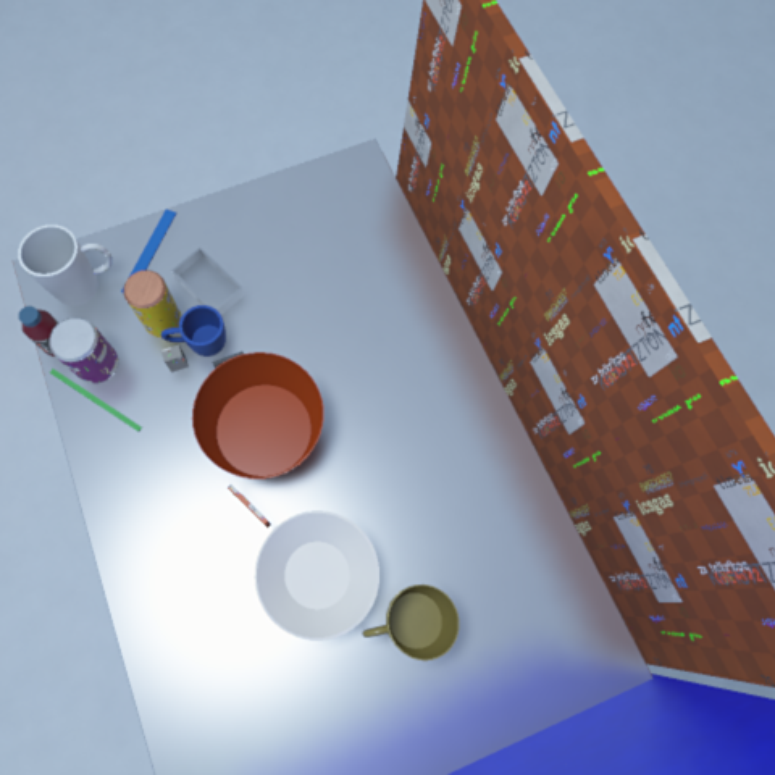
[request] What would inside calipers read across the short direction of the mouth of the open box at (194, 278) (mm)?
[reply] 59
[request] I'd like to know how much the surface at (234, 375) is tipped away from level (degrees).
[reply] 77
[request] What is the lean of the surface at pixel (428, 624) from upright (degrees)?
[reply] 90
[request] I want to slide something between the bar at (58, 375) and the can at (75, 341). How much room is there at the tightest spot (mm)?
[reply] 9
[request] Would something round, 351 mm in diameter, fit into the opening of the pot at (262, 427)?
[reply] No.
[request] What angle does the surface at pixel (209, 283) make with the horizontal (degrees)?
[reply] 0
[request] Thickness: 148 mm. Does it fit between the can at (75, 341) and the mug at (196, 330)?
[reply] No.
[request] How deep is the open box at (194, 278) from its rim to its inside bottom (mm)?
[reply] 23
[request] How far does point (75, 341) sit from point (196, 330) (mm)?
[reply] 202
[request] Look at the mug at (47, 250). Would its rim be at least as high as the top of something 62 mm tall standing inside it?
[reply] Yes.
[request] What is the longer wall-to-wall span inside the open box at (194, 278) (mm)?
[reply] 104
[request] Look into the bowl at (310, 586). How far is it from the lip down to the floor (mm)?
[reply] 43
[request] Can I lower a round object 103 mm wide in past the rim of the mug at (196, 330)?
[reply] No.
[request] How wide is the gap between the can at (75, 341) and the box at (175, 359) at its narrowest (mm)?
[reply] 82
